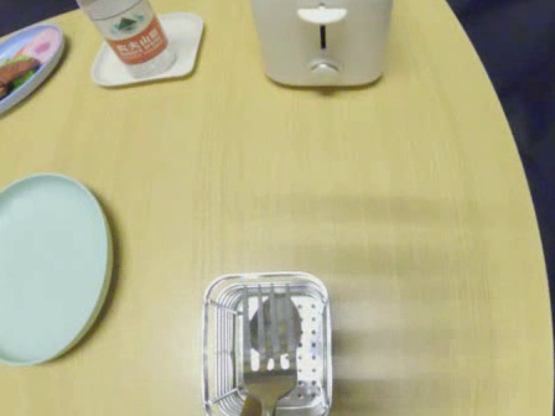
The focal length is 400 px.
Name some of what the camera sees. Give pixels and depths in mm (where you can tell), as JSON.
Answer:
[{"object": "fork", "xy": [271, 349]}, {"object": "wooden table", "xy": [248, 171], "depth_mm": 376}, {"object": "wire cutlery holder", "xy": [222, 301]}, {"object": "pale green plate", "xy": [35, 268], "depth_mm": 348}]

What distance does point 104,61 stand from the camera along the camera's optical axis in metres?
0.46

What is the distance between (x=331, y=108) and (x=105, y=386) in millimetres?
379

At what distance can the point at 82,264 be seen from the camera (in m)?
0.34

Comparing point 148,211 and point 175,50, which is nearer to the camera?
point 148,211

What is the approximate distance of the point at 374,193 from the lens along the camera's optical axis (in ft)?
1.18

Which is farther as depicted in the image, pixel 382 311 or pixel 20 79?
pixel 20 79

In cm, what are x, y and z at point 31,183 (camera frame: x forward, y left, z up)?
(36.6, 25.9, 4.1)

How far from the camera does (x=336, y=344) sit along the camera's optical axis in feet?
1.00

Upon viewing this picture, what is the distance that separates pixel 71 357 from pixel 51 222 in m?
0.16

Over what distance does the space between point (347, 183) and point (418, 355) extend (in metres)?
0.19

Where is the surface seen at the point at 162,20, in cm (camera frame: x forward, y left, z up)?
(48.5, 15.7, 31.1)

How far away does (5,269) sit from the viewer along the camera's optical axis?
34.9 cm

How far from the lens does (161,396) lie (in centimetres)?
29.6

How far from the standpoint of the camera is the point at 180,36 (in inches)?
18.21

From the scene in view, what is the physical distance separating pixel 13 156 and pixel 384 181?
43.4cm

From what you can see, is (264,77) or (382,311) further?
(264,77)

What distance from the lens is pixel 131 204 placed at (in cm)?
37.2
